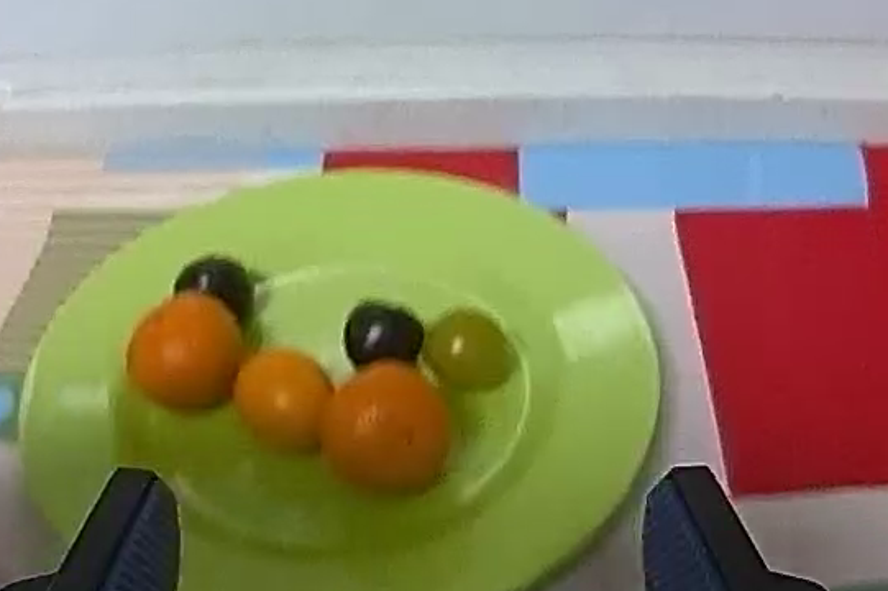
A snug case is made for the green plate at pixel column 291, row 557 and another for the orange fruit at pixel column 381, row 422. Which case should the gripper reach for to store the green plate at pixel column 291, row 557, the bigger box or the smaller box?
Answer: the bigger box
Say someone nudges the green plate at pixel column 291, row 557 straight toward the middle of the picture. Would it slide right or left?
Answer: right
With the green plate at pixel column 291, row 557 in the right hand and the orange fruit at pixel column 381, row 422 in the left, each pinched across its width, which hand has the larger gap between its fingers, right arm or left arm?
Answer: right arm
